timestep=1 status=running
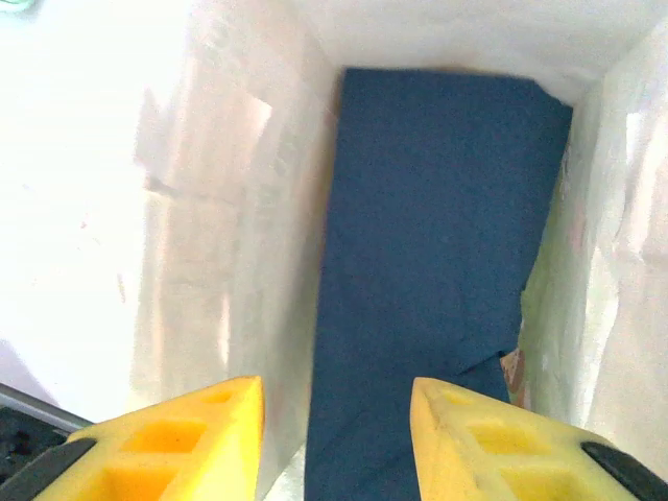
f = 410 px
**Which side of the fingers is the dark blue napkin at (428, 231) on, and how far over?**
38 mm right

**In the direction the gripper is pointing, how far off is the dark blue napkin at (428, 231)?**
87 mm

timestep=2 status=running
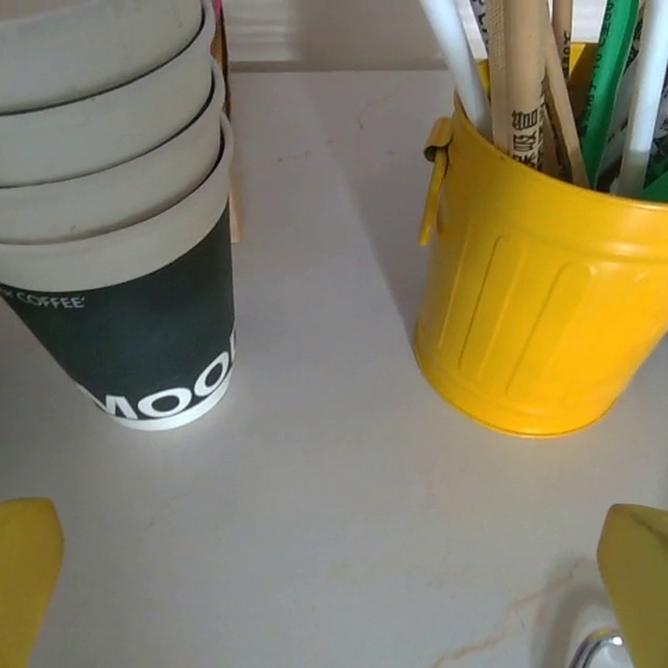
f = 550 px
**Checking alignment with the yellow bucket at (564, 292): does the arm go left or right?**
Right

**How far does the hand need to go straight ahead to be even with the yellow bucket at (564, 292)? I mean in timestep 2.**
79 mm

